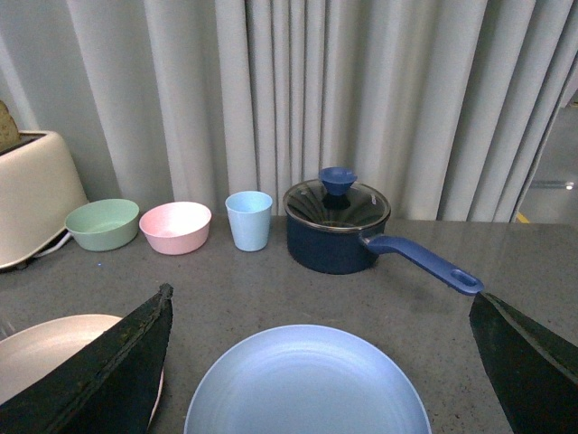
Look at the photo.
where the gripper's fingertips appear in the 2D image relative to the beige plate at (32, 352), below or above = Above
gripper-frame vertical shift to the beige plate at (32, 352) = Down: 259 mm
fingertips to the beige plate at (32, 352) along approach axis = 197 mm
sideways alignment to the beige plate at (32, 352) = Left: 298 mm
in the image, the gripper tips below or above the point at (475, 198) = Below
